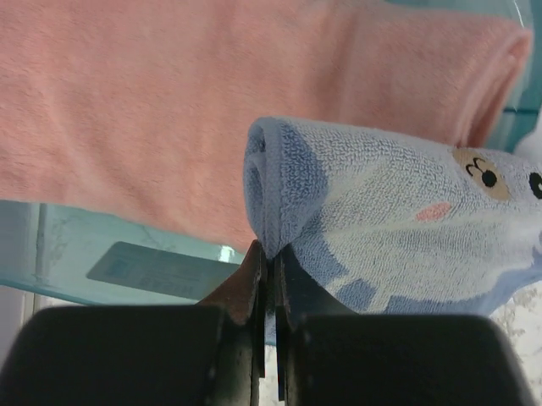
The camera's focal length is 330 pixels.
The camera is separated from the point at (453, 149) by 0.158 metres.
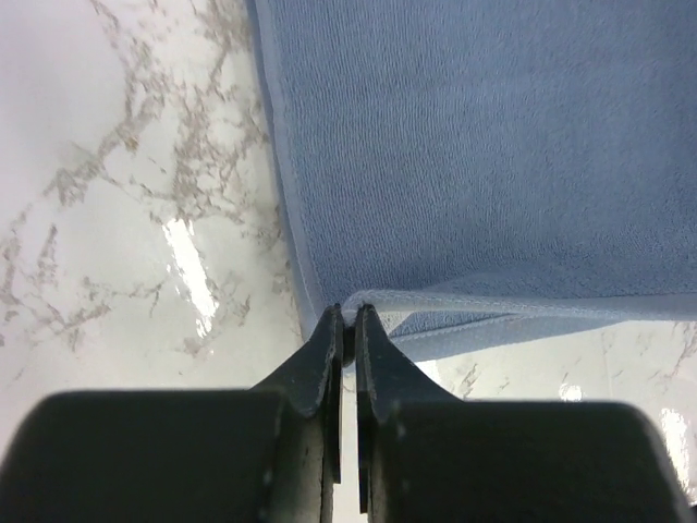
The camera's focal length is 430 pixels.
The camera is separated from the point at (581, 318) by 0.231 metres.
